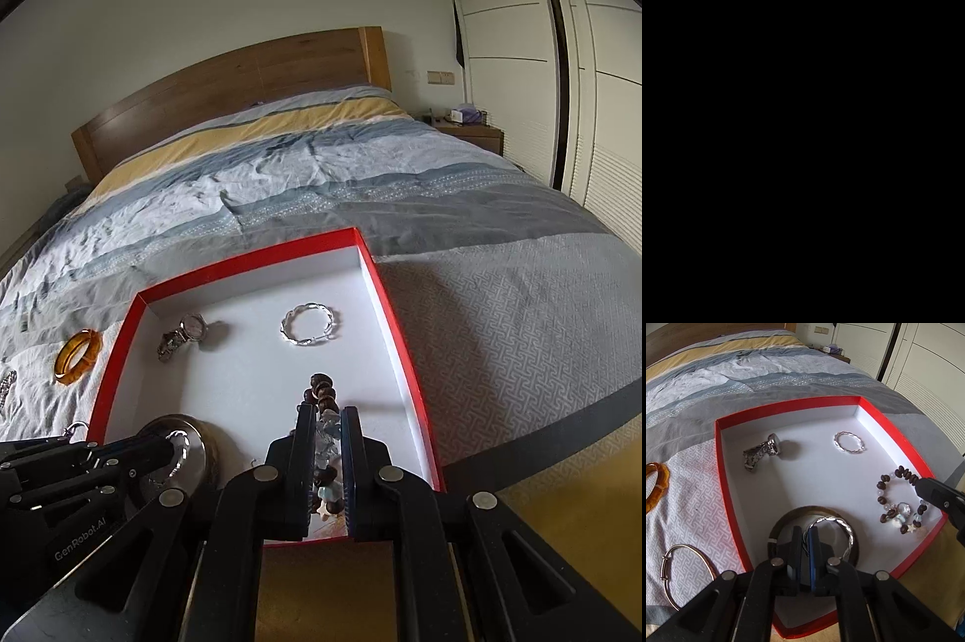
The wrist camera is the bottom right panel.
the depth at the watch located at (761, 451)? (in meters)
The depth is 0.165 m.
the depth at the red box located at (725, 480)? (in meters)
The depth is 0.114 m.
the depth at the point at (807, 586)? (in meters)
The depth is 0.104 m.
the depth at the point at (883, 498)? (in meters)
The depth is 0.154 m.
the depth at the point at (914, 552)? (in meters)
The depth is 0.104 m.
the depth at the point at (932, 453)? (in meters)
The depth is 0.231 m.
